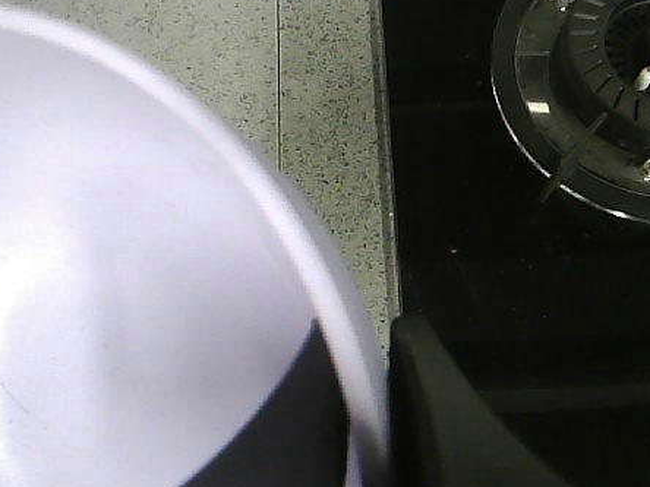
Quick one: the spot at pixel (x=132, y=432) nearer the lens than the spot at pixel (x=622, y=360)? (Y/N)
Y.
Give me the depth of the spot at pixel (x=633, y=82). Use centimeters. Roughly is fine.
36 cm.
How far does the camera sit from the spot at pixel (x=477, y=468) in centimeters? Roughly is fine.
8 cm.
Say which is more distant from the camera: the spot at pixel (x=116, y=151) or the spot at pixel (x=109, y=63).
The spot at pixel (x=116, y=151).
Say whether the spot at pixel (x=472, y=187) is located less than 18 cm from the camera that shot this. (Y/N)
N.
The spot at pixel (x=622, y=360) and the spot at pixel (x=132, y=432): distance in centimeters? Roughly is fine.
25 cm.
